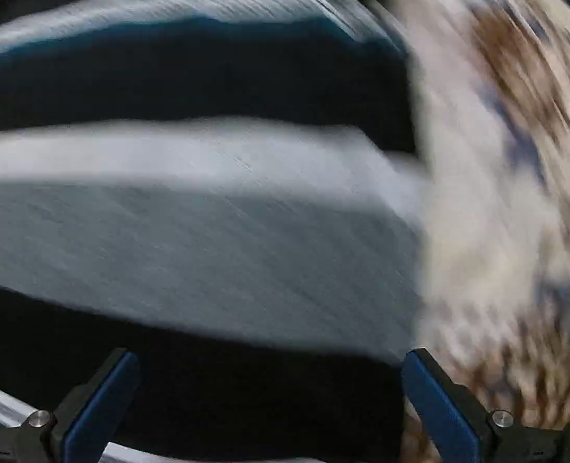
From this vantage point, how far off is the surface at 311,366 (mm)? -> 167 mm.
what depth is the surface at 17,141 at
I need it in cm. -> 16.3 cm.
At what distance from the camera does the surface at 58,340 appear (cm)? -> 15.1 cm.
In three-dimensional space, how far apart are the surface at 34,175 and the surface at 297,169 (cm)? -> 17.4 cm.
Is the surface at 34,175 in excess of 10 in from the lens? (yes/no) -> No.
